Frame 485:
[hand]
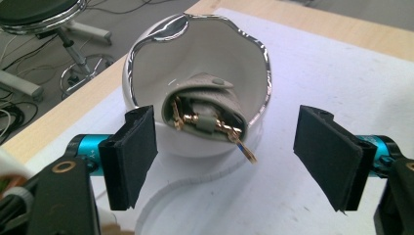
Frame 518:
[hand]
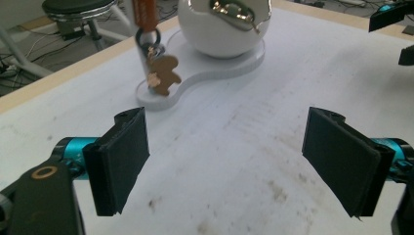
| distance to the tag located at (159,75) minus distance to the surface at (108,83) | -6.7 centimetres. |
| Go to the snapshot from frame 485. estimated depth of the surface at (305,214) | 19.2 centimetres. |
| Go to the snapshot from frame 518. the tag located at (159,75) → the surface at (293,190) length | 18.6 centimetres. |
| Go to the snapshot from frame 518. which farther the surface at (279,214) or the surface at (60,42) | The surface at (60,42). |
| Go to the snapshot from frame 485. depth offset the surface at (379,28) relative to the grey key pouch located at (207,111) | 21.6 centimetres. |
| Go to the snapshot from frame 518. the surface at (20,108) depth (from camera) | 28.3 centimetres. |
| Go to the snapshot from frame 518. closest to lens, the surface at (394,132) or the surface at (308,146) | The surface at (308,146). |
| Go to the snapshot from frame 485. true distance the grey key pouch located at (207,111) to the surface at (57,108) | 27.9 centimetres. |
